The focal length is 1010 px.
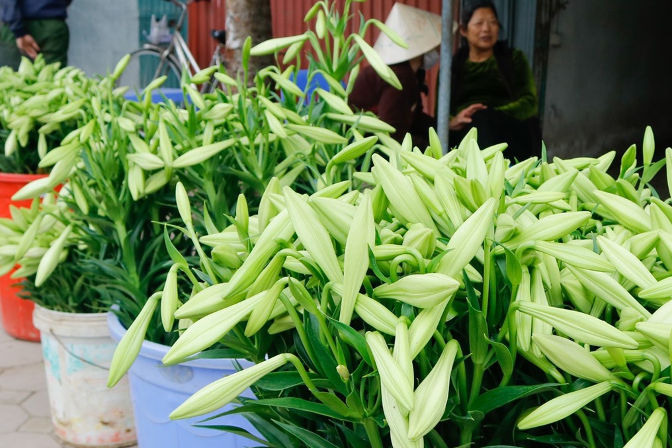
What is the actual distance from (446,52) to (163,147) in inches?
92.5

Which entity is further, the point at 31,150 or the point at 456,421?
the point at 31,150

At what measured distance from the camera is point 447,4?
4.18 meters

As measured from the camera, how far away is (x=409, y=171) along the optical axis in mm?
1426

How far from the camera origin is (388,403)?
3.60 ft

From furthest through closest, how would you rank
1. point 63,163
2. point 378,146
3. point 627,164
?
point 63,163 → point 378,146 → point 627,164

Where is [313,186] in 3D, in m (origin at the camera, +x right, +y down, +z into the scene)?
(-0.05, -0.08, 2.22)

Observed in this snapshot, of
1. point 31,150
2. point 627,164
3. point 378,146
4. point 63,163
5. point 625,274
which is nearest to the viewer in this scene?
point 625,274

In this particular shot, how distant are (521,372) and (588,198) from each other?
1.19ft

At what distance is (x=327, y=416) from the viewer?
1327 mm

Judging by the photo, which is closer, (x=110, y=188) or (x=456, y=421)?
(x=456, y=421)

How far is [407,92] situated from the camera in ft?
14.0

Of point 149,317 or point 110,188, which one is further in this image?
point 110,188

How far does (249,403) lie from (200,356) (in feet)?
0.43

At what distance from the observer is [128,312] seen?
94.2 inches

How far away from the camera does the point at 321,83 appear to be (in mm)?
3057

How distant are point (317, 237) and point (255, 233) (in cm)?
25

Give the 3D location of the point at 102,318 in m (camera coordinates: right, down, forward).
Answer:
(-0.68, 0.28, 2.99)

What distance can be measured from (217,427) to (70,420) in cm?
187

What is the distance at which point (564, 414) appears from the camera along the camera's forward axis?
1097mm

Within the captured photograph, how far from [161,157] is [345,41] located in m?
0.50

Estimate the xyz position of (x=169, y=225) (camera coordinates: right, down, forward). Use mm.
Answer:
(-364, 3, 2239)

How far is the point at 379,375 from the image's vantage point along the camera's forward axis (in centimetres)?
109
